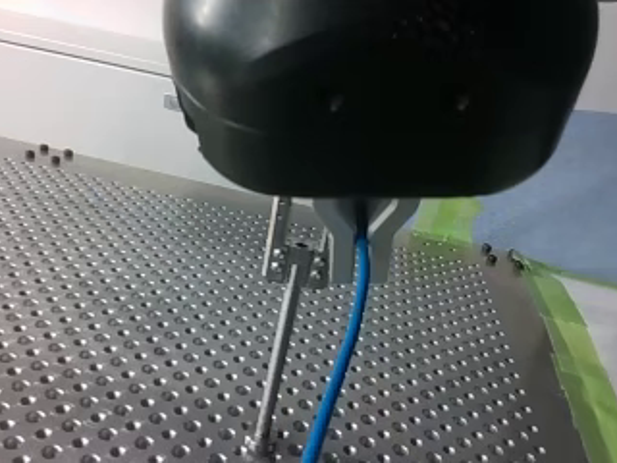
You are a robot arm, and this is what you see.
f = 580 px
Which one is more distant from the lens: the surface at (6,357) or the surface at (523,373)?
The surface at (523,373)
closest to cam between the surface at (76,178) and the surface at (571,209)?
The surface at (76,178)
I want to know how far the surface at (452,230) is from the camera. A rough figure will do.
70 centimeters
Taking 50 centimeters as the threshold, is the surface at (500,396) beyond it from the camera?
No
